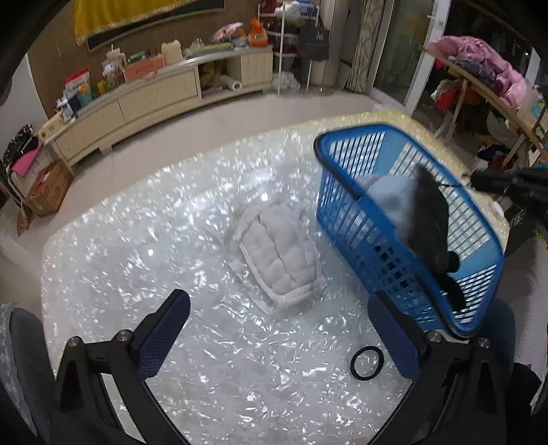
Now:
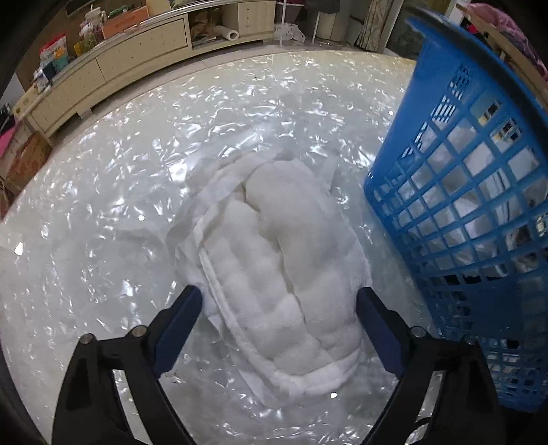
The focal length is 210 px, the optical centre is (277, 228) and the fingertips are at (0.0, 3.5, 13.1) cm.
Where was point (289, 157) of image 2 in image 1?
[279, 203]
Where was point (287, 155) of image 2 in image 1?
[278, 202]
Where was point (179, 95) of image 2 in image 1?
[216, 163]
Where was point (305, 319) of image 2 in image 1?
[284, 267]
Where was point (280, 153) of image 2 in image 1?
[274, 201]
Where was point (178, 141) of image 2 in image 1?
[221, 193]
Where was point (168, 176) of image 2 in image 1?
[219, 211]
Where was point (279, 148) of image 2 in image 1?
[274, 199]
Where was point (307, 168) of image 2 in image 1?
[287, 208]
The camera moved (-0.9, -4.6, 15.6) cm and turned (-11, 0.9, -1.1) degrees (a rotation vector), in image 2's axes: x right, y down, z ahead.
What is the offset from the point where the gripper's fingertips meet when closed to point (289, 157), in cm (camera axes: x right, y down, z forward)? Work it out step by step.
In image 1: (279, 203)
Lens distortion: too large to triangulate
Estimated depth ≈ 14.3 cm
Right of the camera ≈ 0.8 cm
Down from the camera ≈ -5.1 cm
Offset = (right, down, depth) − fingertips = (0.8, -5.1, 14.3) − (0.0, 3.5, 13.1) = (0.8, -8.6, 1.2) cm
Between the fingers? no
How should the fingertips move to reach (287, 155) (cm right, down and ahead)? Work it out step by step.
In image 1: (278, 202)
Lens distortion: too large to triangulate
Estimated depth ≈ 14.3 cm
Right of the camera ≈ 0.7 cm
Down from the camera ≈ -5.3 cm
Offset = (right, down, depth) − fingertips = (0.7, -5.3, 14.3) − (0.0, 3.5, 13.1) = (0.7, -8.8, 1.2) cm
Between the fingers? no
